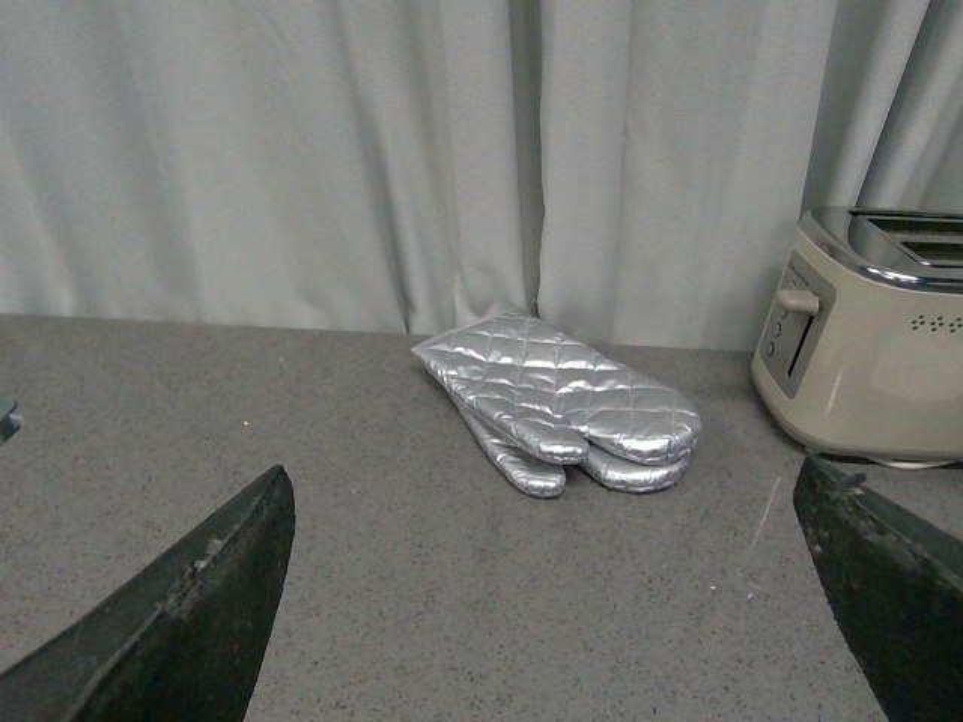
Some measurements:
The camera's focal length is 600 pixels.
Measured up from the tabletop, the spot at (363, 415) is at 0.0 cm.
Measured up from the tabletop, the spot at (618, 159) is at 21.3 cm.
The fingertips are 27.8 cm off the tabletop.
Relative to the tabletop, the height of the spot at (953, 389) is 9.4 cm.
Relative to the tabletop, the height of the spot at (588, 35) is 31.8 cm.
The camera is 34.8 cm above the tabletop.
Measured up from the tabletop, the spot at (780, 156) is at 22.5 cm.
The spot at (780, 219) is 16.4 cm above the tabletop.
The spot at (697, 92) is 27.5 cm above the tabletop.
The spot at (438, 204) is 15.2 cm above the tabletop.
